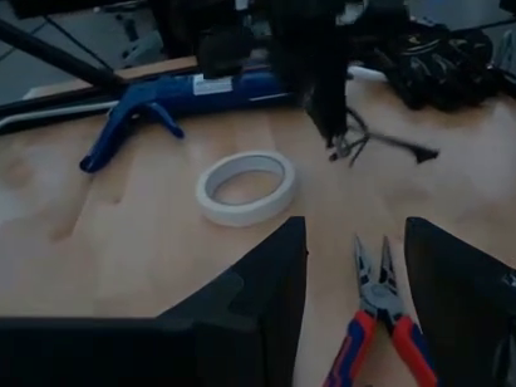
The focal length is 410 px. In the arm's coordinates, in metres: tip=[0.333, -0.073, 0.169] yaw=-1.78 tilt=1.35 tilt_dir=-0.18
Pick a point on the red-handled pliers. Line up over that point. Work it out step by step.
Red-handled pliers: pixel (378, 302)
Where the gripper would land: below the image
Offset right in the image ≈ 0.010 m
Offset up in the image ≈ 0.095 m
Image right, in the arm's axes = (cos(yaw), sin(yaw)) = (cos(-1.78), sin(-1.78)) = (-0.208, -0.978)
Image up, in the arm's axes = (-sin(yaw), cos(yaw)) = (0.978, -0.208)
Move = offset right · image right + offset up · image up = 0.010 · (-0.208, -0.978) + 0.095 · (0.978, -0.208) = (0.091, -0.030) m
Goal = tip + move = (0.333, -0.073) + (0.091, -0.030) = (0.424, -0.103) m
Length of the move = √(0.091² + (-0.030)²) = 0.096 m
Already lined up (within 0.02 m)? 0.096 ≥ 0.02, so no
